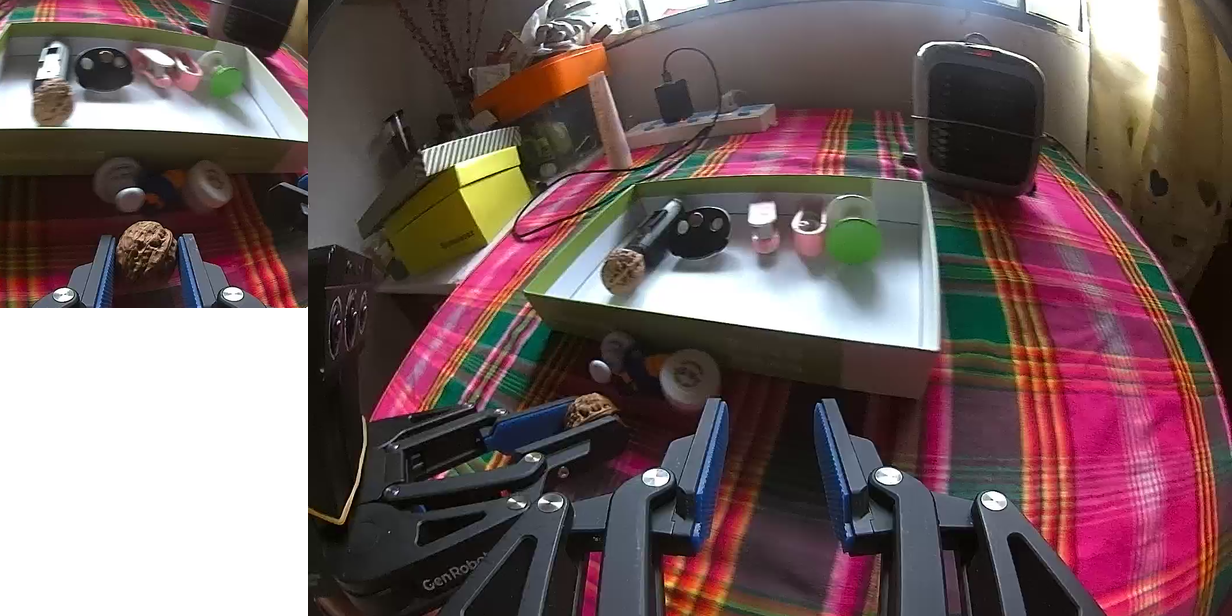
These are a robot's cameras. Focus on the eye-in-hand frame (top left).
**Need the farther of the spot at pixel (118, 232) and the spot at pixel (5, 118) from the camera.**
The spot at pixel (5, 118)

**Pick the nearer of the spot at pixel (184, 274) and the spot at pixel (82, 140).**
The spot at pixel (184, 274)

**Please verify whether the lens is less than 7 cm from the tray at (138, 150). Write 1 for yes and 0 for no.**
0

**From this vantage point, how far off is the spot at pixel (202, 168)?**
14.4 cm

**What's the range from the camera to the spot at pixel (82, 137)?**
12.5 cm

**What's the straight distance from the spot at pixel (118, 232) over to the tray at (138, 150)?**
4.4 cm

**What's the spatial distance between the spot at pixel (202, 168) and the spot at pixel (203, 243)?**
4.0 cm

